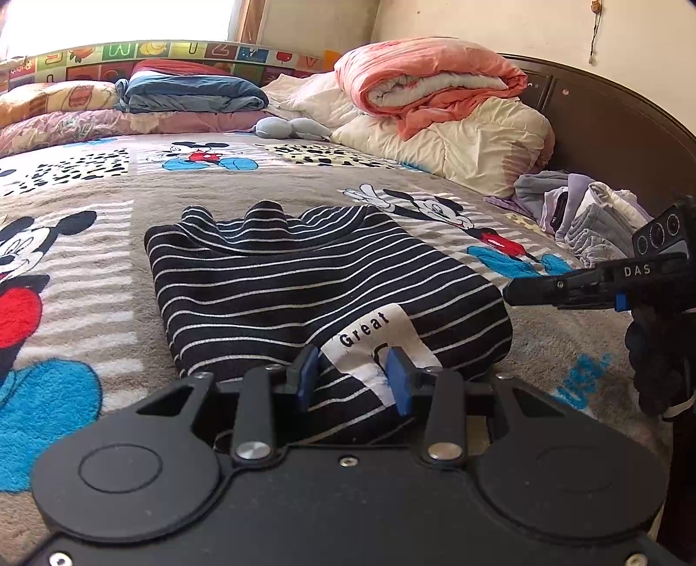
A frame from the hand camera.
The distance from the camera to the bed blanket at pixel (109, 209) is 0.30 meters.
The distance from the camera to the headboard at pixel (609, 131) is 0.74 meters.
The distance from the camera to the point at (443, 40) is 0.84 meters.
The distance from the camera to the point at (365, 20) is 1.53 meters.
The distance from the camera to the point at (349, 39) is 1.57 meters.
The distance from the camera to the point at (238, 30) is 1.25 meters.
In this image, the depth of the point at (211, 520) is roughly 0.04 meters.
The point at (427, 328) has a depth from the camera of 0.16 meters.
